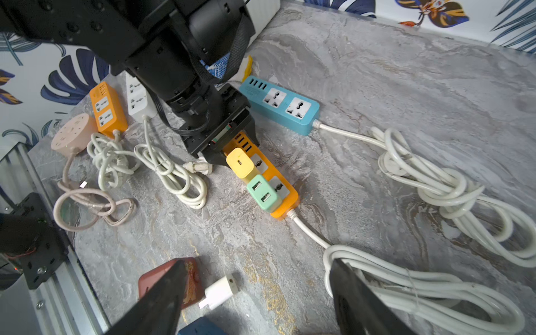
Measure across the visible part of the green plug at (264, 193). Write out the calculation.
Physical span: about 2.7 cm
Edges: (256, 201), (272, 187)
Span in the image = sqrt((272 - 256)^2 + (201 - 187)^2) = 21 px
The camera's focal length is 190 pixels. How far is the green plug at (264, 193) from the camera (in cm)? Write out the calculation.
Distance = focal length * physical span / span in the image = 190 * 2.7 / 21 = 24.4 cm
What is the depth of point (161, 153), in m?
0.37
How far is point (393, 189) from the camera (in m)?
0.27
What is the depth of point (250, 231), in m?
0.29
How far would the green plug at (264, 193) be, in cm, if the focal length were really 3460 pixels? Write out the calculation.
Distance = focal length * physical span / span in the image = 3460 * 2.7 / 21 = 444.9 cm
